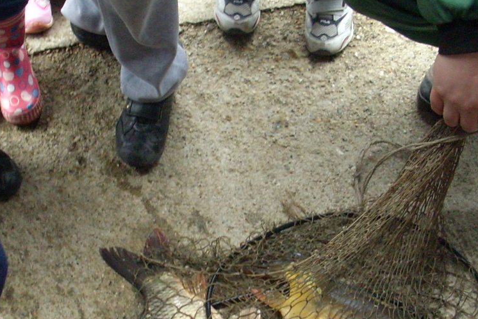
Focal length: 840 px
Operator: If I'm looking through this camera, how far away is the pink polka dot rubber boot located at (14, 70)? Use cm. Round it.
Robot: The depth is 146 cm.
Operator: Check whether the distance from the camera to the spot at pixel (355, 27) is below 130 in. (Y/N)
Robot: Y.
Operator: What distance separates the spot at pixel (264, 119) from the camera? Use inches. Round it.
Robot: It's 60 in away.
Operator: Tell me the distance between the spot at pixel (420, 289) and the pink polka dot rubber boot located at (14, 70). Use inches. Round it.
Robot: My estimate is 31 in.
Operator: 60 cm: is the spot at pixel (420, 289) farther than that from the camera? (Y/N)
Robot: Y.
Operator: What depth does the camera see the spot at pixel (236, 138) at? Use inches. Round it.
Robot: Its depth is about 59 in.
